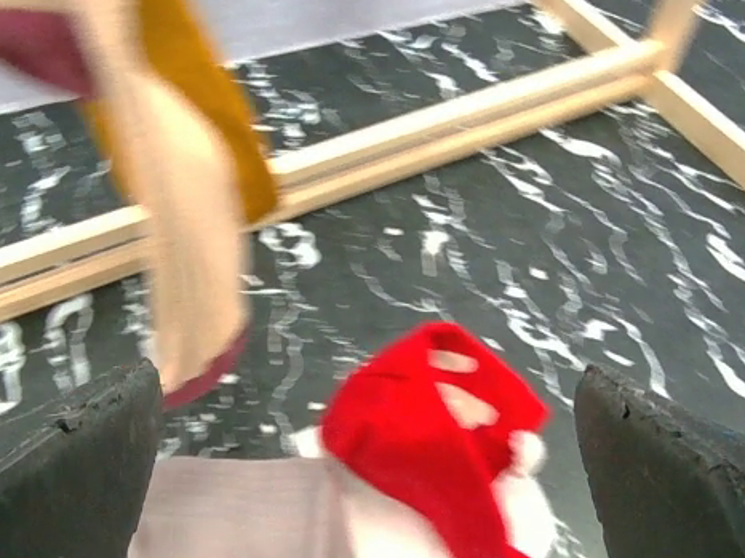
Vertical direction of the red sock @ <426, 459> from the grey-beige sock @ <237, 555> in the frame: up
Moving the red sock @ <426, 459> over to the grey-beige sock @ <237, 555> requires a horizontal shift in the frame to the left.
